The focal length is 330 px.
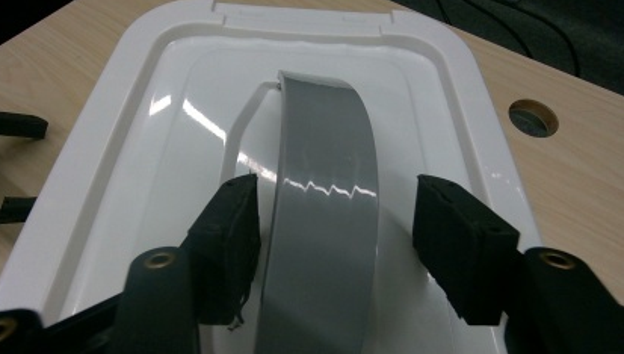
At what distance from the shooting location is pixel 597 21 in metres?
1.357

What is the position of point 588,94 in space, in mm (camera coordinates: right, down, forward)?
(299, -89, 355)

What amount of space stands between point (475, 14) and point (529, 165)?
134.3 centimetres

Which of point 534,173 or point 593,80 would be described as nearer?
point 534,173

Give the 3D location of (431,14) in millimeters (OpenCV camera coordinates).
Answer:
(497, -677, 1365)

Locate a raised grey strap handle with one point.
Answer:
(322, 147)

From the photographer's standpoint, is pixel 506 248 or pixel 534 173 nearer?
pixel 506 248

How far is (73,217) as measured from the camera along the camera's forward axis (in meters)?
0.117

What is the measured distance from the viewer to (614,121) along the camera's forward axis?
0.338 metres

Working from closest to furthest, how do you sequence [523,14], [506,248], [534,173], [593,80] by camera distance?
[506,248] < [534,173] < [593,80] < [523,14]

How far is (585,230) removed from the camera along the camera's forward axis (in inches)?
11.15

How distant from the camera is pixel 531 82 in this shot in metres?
0.362

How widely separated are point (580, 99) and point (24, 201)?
53.5 cm

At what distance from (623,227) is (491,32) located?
129.7 centimetres

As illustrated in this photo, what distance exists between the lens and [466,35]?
1.305 ft

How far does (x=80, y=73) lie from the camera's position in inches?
14.23

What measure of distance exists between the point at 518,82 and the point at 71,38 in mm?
521

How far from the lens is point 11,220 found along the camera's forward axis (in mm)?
250
